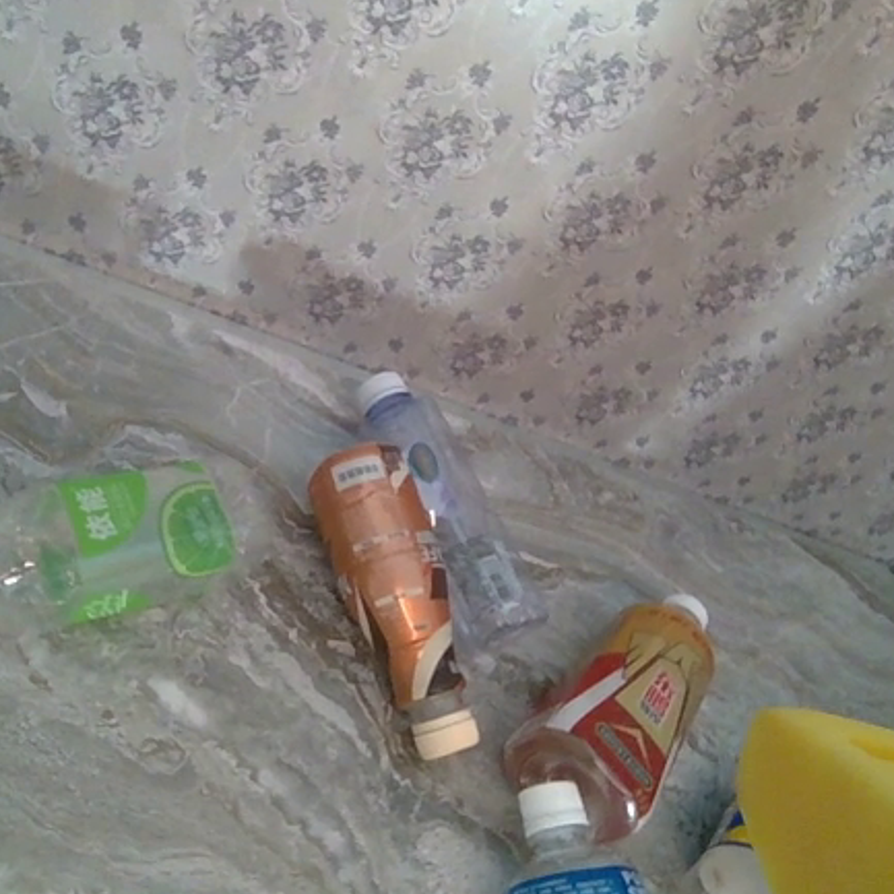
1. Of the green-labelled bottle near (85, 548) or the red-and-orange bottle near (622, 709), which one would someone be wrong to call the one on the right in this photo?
The green-labelled bottle
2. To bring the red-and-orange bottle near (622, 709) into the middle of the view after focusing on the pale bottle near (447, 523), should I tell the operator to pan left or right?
Right
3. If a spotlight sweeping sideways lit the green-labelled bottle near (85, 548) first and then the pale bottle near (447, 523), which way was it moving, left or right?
Right
